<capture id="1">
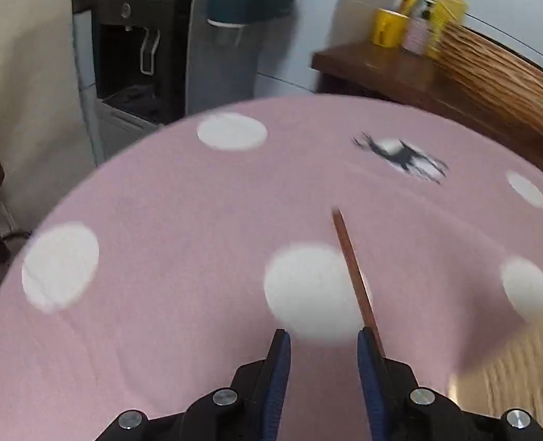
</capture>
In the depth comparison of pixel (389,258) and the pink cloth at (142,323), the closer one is the pink cloth at (142,323).
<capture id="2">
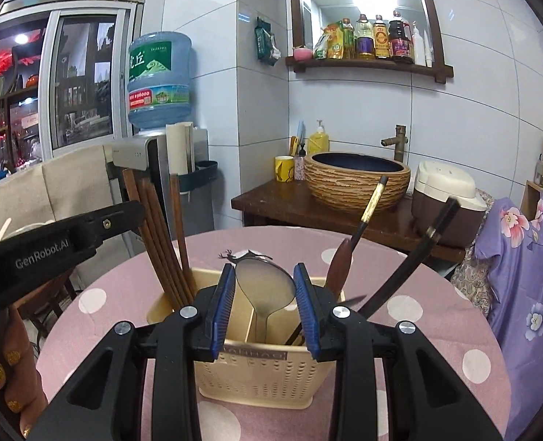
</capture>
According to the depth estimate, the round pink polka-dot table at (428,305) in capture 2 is thirty-one centimetres from the camera.
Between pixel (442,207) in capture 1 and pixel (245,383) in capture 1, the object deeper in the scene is pixel (442,207) in capture 1.
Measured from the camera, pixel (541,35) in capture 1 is fifty-five centimetres away.
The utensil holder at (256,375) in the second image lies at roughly fifteen centimetres from the camera.
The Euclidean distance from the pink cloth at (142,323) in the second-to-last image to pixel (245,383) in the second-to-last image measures eleven centimetres.
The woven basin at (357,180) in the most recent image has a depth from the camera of fifty-eight centimetres.
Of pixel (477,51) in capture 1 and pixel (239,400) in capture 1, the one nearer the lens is pixel (239,400) in capture 1.
